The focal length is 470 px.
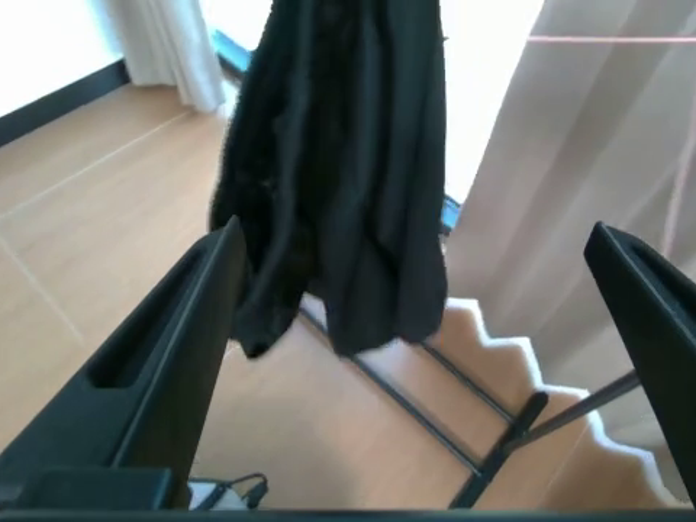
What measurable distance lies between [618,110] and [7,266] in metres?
1.577

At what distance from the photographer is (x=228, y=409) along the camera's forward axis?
1.244m

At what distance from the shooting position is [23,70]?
1539mm

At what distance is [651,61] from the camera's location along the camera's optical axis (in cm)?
57.6

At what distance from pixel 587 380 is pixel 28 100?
191.5cm

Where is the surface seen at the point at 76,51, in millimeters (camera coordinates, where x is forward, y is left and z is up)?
(1614, 895, 693)

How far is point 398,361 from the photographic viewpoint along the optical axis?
1316 mm

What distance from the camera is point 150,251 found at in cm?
146.2

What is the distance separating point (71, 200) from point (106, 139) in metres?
0.264

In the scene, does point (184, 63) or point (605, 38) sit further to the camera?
point (184, 63)

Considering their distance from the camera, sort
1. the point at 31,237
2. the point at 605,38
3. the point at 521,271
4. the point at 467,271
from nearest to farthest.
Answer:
1. the point at 605,38
2. the point at 521,271
3. the point at 467,271
4. the point at 31,237

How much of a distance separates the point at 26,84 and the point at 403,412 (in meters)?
1.554

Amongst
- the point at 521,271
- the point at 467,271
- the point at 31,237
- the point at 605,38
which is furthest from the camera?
the point at 31,237

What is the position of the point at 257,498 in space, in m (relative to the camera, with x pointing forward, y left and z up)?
(0.937, 0.177, -0.467)

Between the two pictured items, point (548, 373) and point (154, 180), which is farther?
point (154, 180)

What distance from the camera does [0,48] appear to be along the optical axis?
1458 mm

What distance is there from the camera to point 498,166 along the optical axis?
2.914ft

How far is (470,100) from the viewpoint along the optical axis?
1208 mm

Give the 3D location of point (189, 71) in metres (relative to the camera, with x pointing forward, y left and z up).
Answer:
(1.611, 0.527, 0.633)

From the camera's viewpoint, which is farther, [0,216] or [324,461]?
[0,216]

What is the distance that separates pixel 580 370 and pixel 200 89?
1.494 metres

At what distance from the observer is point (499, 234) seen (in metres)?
1.054

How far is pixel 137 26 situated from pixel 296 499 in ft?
5.096
